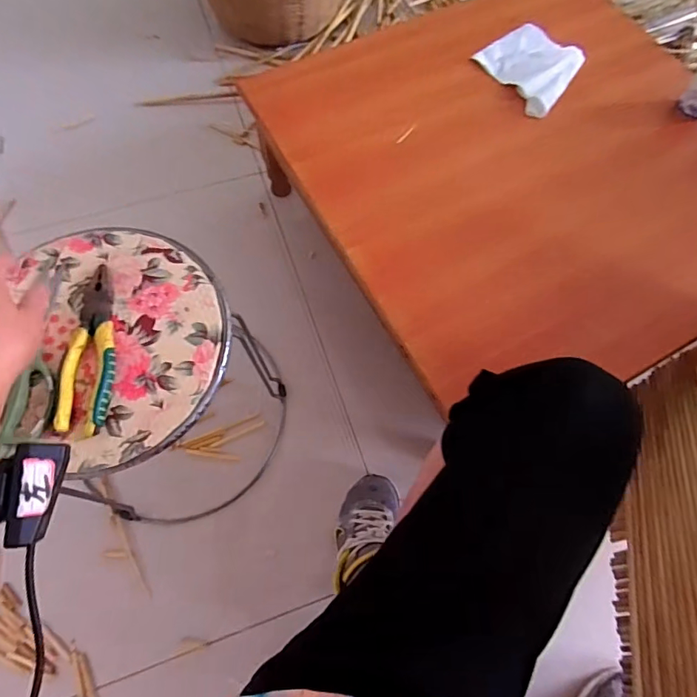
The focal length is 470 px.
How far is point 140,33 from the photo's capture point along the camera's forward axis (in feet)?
3.698

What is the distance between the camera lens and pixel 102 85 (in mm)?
1051

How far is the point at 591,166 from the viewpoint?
2.299ft

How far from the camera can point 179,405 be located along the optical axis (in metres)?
0.484

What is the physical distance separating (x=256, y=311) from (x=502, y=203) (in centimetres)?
47.6

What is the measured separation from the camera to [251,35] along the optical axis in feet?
3.382

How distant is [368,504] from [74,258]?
515 mm

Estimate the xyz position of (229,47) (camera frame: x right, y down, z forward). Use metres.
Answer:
(-0.285, -0.719, 1.117)

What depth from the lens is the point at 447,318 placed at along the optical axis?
605 mm

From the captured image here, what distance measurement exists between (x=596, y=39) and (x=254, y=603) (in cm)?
108.4

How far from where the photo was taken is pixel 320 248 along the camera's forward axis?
912 mm

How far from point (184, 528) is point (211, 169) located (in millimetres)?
704

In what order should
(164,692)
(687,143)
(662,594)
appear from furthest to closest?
(687,143) → (164,692) → (662,594)

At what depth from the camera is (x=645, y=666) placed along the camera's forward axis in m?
0.485

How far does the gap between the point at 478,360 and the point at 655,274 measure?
0.289 metres

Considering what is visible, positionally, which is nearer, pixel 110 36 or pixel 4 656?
pixel 4 656

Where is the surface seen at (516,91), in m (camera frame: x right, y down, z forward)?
(0.271, -0.415, 0.754)

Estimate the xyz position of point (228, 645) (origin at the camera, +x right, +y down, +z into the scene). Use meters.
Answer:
(-0.178, 0.441, 0.694)

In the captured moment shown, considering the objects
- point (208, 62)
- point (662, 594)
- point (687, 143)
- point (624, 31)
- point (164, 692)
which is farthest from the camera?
point (208, 62)

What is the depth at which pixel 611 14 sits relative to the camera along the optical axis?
0.828 m

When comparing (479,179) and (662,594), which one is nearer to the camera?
(662,594)

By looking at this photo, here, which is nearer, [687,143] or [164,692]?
[164,692]

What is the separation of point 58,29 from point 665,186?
134.1cm
